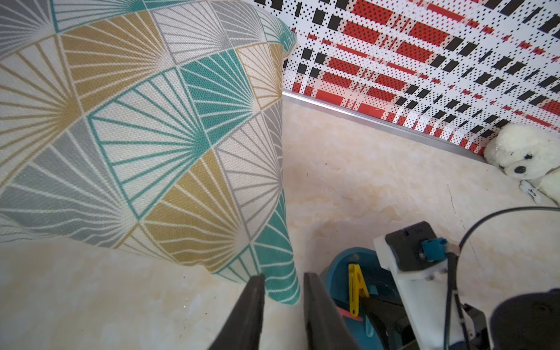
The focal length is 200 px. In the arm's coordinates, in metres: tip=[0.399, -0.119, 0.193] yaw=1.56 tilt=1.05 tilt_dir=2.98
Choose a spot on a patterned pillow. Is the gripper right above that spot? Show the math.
Patterned pillow: pixel (141, 89)
Where the gripper would land: (246, 297)
Error right in the picture ≈ -0.106 m
Error up in the picture ≈ 0.121 m
Picture right, in the arm's axes = (cos(yaw), sin(yaw)) = (cos(1.56), sin(1.56)) = (0.011, 1.000)
Picture up, in the arm's axes = (-sin(yaw), cos(yaw)) = (-1.000, 0.011)
Move = error right * picture right + error up * picture up = -0.106 * (0.011, 1.000) + 0.121 * (-1.000, 0.011) = (-0.122, -0.105) m
Target = tip + move = (0.399, -0.119) + (-0.122, -0.105) = (0.277, -0.224) m
Length of the move = sqrt((-0.122)^2 + (-0.105)^2) = 0.161 m
Lined up (within 0.02 m)? 0.161 >= 0.02, so no
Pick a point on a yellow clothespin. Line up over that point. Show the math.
Yellow clothespin: pixel (356, 285)
Where the gripper would land: (246, 297)
Error right in the picture ≈ 0.141 m
Error up in the picture ≈ 0.013 m
Picture right, in the arm's axes = (cos(yaw), sin(yaw)) = (cos(1.56), sin(1.56)) = (0.011, 1.000)
Picture up, in the arm's axes = (-sin(yaw), cos(yaw)) = (-1.000, 0.011)
Move = error right * picture right + error up * picture up = 0.141 * (0.011, 1.000) + 0.013 * (-1.000, 0.011) = (-0.011, 0.141) m
Target = tip + move = (0.399, -0.119) + (-0.011, 0.141) = (0.388, 0.022) m
Length of the move = sqrt((-0.011)^2 + 0.141^2) = 0.141 m
Lined up to begin with (within 0.02 m)? 0.141 >= 0.02, so no
